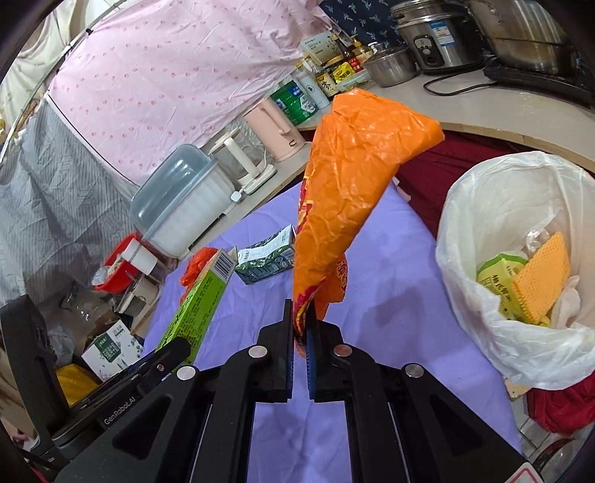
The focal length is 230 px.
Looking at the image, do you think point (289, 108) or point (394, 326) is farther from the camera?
point (289, 108)

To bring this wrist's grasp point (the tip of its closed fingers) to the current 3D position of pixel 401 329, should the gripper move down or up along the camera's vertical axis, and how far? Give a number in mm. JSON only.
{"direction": "down", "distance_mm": 38}

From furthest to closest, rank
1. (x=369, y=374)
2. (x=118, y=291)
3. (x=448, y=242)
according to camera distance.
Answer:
(x=118, y=291)
(x=448, y=242)
(x=369, y=374)

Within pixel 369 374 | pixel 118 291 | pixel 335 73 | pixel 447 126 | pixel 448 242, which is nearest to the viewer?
pixel 369 374

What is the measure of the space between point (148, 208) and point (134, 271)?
235 mm

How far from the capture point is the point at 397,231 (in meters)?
0.27

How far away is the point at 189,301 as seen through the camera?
0.20 m

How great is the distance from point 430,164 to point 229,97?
32.22 inches

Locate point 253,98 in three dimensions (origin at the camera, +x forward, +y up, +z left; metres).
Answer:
(0.841, 0.667, 0.200)

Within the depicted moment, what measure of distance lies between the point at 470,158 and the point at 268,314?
469mm

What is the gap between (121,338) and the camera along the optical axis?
701 mm

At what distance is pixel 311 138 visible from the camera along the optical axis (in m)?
0.82

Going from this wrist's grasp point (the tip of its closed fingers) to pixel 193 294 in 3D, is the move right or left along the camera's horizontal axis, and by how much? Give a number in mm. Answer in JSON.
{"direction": "left", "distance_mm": 104}

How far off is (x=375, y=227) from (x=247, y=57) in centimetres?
96.7

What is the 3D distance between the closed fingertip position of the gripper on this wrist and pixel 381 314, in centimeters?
12.3

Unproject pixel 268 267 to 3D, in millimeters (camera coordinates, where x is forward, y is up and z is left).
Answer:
(346, -26, 46)

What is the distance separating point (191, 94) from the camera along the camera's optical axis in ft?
2.34

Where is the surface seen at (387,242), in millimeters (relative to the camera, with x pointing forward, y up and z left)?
(271, 9, -109)

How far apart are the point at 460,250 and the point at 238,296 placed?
0.33m

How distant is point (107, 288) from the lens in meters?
0.67

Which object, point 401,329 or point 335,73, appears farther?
point 335,73

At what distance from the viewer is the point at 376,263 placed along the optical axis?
261 mm

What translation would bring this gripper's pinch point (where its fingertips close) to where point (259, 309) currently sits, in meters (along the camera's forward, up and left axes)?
(0.196, -0.050, 0.059)

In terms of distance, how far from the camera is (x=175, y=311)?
0.48 meters

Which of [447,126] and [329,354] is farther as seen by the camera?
[447,126]

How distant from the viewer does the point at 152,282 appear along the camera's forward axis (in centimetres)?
75.7

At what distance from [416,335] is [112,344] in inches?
41.46
